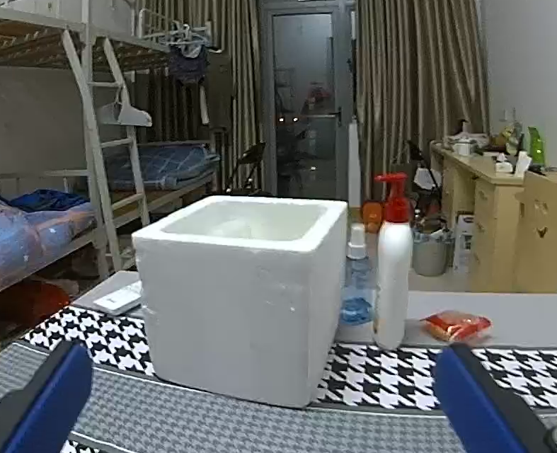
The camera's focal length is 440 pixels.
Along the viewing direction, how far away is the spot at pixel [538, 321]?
0.51 metres
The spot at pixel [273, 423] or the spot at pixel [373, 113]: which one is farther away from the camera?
The spot at pixel [373, 113]
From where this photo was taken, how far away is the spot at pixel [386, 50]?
3.56 metres
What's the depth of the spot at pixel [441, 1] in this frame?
3.34 metres
